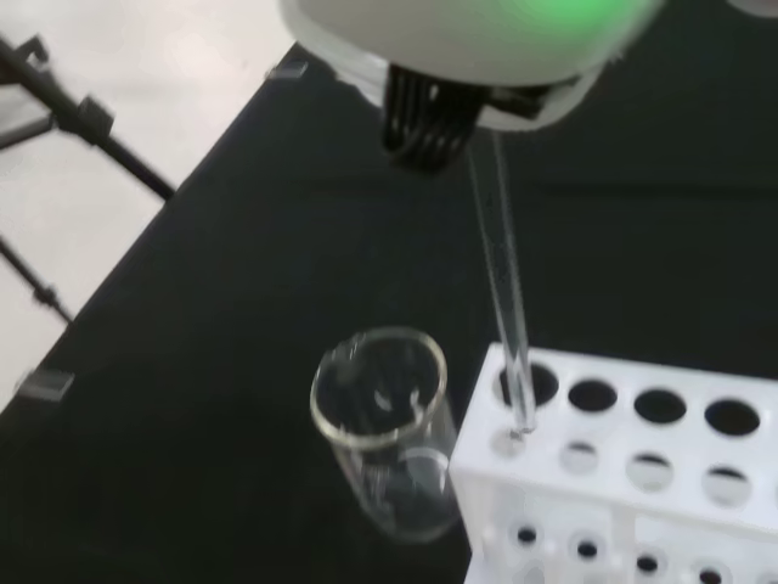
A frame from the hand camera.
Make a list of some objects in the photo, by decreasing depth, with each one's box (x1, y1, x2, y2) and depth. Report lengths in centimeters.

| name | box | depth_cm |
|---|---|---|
| black tripod | [0, 36, 175, 324] | 66.8 |
| clear glass beaker | [310, 327, 458, 543] | 39.5 |

